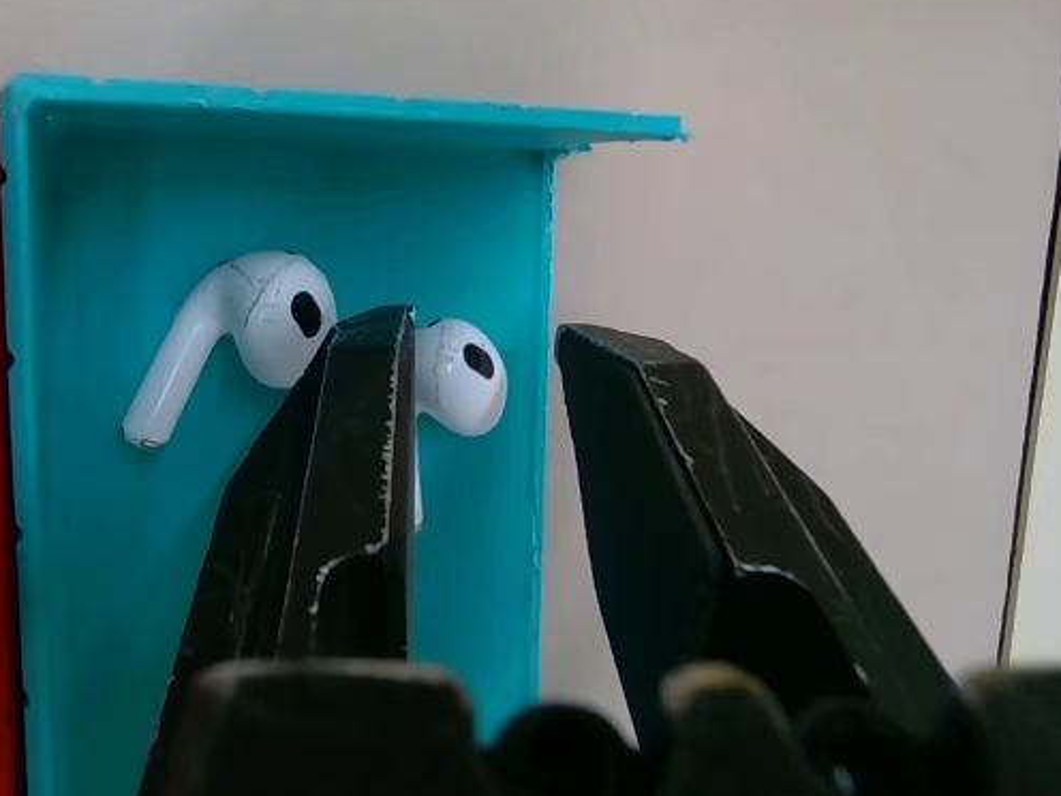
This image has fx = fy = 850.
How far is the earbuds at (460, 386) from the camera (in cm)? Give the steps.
Real size ≈ 1.4 cm
Edges: (460, 319), (460, 433)
Apparent size = 433 - 319 = 114 px
Distance = focal length · real size / apparent size = 850 · 1.4 / 114 = 10.4 cm
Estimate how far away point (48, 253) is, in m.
0.089
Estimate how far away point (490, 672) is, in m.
0.122
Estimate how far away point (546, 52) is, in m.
0.120
